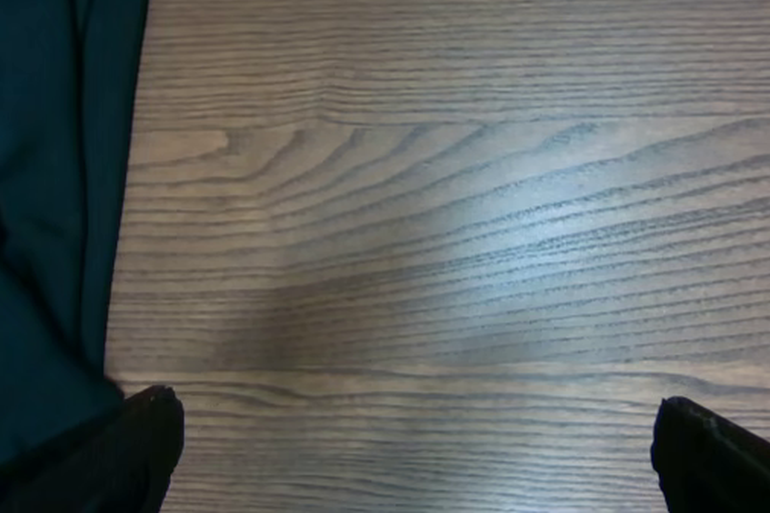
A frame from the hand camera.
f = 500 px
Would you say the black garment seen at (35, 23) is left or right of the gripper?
From what I can see, left.
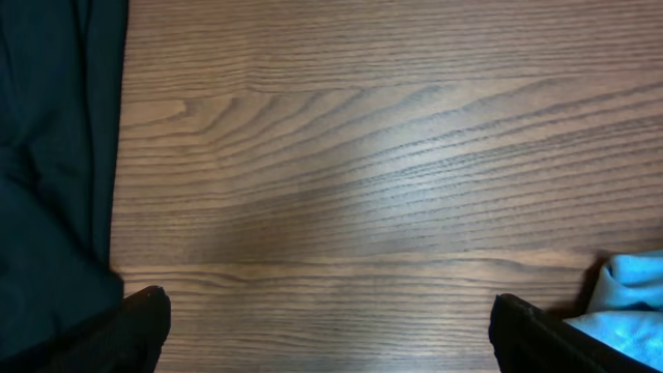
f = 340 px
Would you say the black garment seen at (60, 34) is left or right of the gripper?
From what I can see, left.
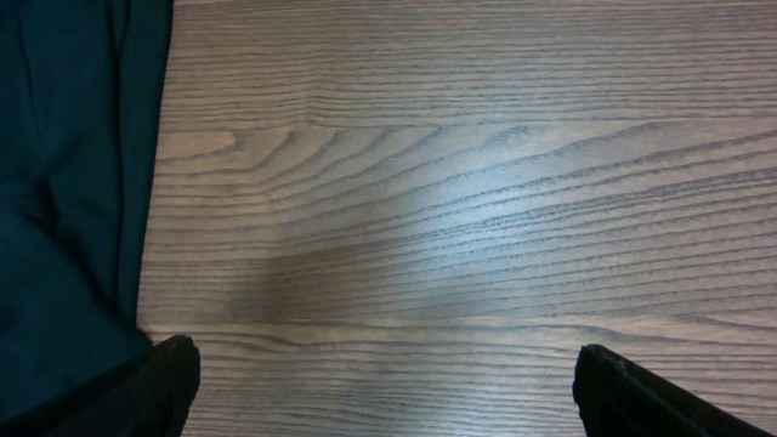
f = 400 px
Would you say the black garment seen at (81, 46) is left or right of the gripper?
From what I can see, left.
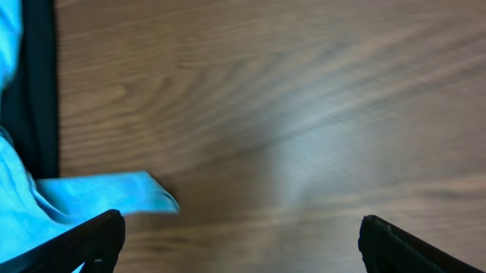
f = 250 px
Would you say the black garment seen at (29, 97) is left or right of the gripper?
From what I can see, left.
